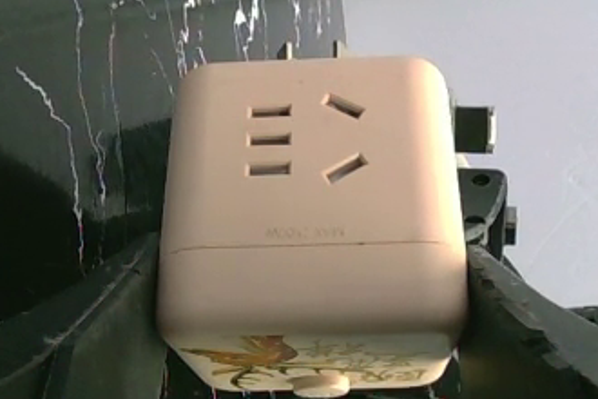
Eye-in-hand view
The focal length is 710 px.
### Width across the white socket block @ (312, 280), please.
54 mm.

